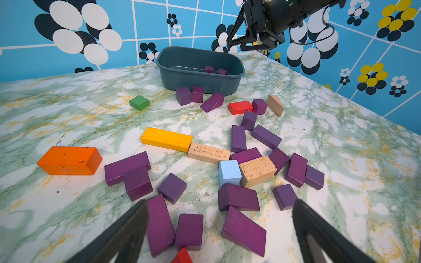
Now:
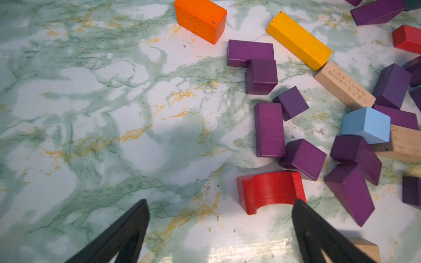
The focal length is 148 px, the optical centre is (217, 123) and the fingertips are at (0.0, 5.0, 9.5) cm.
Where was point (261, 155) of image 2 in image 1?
[153, 254]
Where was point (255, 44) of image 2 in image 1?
[129, 158]
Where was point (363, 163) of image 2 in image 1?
[236, 201]
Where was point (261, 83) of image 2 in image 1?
[134, 188]
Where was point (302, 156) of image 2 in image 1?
[182, 230]
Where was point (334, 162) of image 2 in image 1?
[224, 213]
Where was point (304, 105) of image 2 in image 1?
[181, 183]
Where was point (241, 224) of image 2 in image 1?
out of view
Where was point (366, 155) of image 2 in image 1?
[237, 193]
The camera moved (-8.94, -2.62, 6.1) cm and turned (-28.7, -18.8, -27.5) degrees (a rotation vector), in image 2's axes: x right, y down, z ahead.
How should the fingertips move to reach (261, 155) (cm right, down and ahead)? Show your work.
Same point in image 1: (153, 254)
Lens distortion: small
Corrected for the turn = (153, 254) rotated by (28.7, 18.8, 27.5) degrees = (188, 132)
Parallax in x = 188 − 261 = -73 px
Pixels from centre = 188 − 217 = -29 px
Depth = (focal length × move right − pixels from centre × move ahead) / parallax = (148 × (-8.94) − (-29) × 6.1) / (-73) = (-1323.12 − (-176.9)) / (-73) = -1146.22 / (-73) = 15.7 cm
Right of the camera ≈ 4.6 cm
Down from the camera ≈ 3.2 cm
From the fingertips = (right, down, depth) − fingertips = (4.6, 3.2, 15.7) − (0.0, 5.0, 9.5) = (4.6, -1.8, 6.2) cm
Between the fingers? no
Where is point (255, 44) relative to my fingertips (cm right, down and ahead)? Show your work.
Same point in image 1: (129, 158)
Lens distortion: small
Corrected for the turn = (129, 158) rotated by (28.7, 18.8, 27.5) degrees = (193, 53)
Parallax in x = 193 − 255 = -62 px
Pixels from centre = 193 − 217 = -24 px
Depth = (focal length × move right − pixels from centre × move ahead) / parallax = (148 × (-8.94) − (-24) × 6.1) / (-62) = (-1323.12 − (-146.4)) / (-62) = -1176.72 / (-62) = 19.0 cm
Right of the camera ≈ 4.8 cm
Down from the camera ≈ -9.6 cm
From the fingertips = (right, down, depth) − fingertips = (4.8, -9.6, 19.0) − (0.0, 5.0, 9.5) = (4.8, -14.6, 9.5) cm
Between the fingers? no
